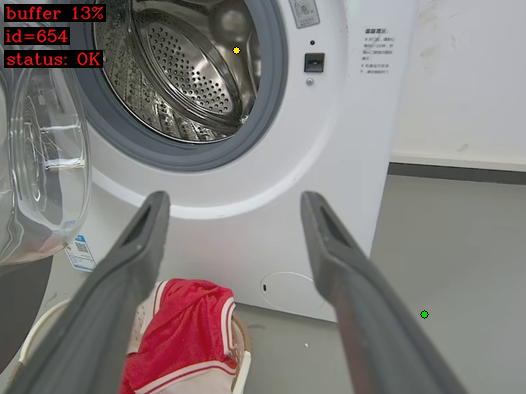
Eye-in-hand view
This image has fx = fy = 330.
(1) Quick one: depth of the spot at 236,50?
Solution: about 776 mm
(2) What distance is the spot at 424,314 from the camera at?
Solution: about 692 mm
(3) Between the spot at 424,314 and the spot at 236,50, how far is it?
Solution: about 694 mm
